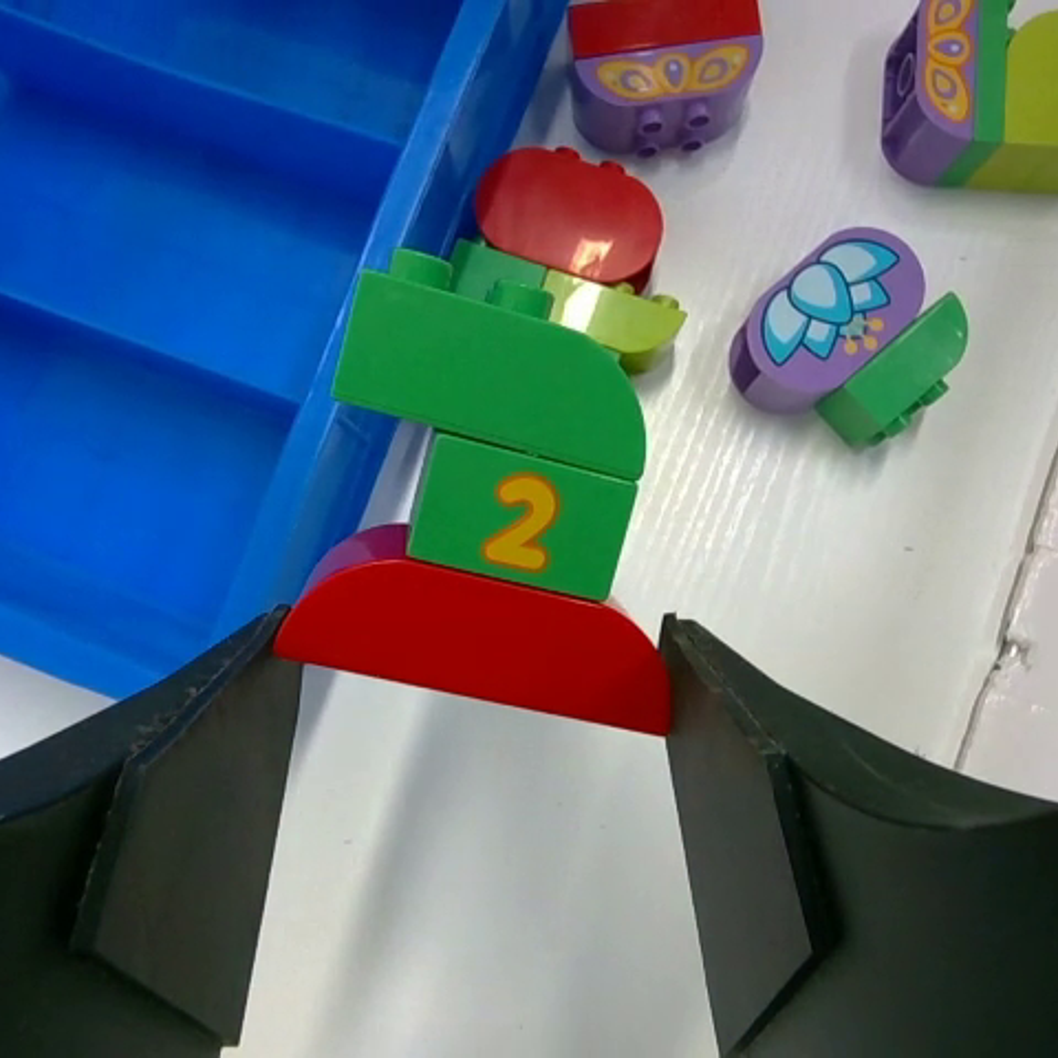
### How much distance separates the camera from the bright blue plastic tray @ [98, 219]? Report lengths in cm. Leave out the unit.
32

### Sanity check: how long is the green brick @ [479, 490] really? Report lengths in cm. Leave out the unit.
3

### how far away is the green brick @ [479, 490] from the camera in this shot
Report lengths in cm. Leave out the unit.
13

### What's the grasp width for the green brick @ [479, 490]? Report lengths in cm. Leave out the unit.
2

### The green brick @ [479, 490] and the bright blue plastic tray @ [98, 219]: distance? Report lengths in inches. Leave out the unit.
10

